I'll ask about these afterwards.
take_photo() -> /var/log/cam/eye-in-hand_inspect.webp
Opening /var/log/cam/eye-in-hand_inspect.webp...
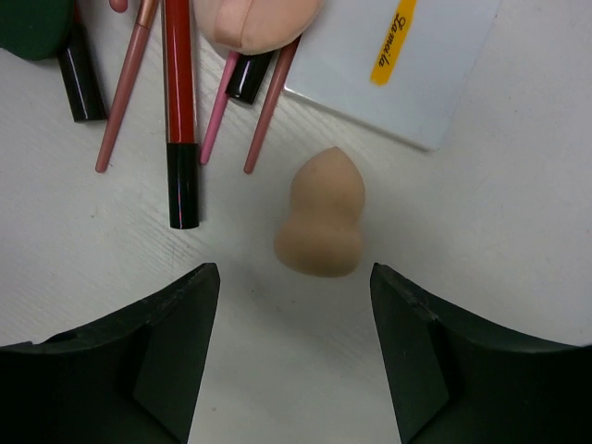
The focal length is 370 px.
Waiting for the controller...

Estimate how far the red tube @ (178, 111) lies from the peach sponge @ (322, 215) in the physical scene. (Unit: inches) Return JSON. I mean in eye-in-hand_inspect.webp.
{"estimate_in": 3.0}
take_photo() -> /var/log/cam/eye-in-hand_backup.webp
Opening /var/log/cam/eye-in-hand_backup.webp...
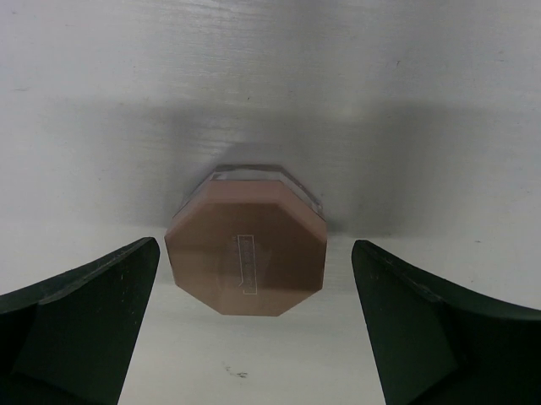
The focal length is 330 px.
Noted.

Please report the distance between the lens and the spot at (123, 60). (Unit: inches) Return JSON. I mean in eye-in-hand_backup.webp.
{"estimate_in": 4.6}
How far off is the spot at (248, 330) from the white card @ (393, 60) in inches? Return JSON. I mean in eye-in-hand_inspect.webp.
{"estimate_in": 5.8}
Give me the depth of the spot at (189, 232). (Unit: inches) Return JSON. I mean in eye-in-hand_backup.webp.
{"estimate_in": 4.9}
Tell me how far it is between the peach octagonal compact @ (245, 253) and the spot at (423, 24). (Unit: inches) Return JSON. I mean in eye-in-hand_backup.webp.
{"estimate_in": 3.9}
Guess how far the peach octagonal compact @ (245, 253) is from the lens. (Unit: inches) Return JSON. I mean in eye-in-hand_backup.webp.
{"estimate_in": 5.0}
